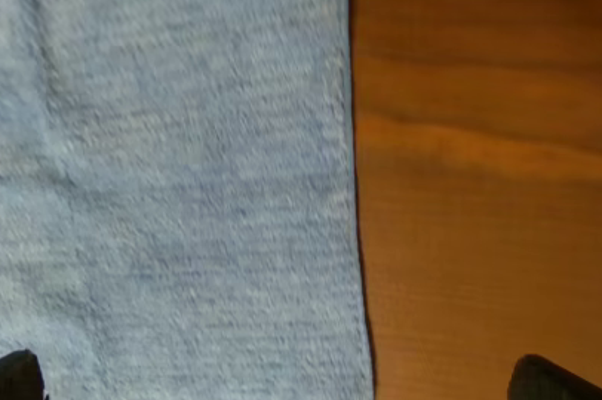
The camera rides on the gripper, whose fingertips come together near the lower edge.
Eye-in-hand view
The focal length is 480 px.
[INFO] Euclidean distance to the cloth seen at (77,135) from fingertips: 19.1 centimeters
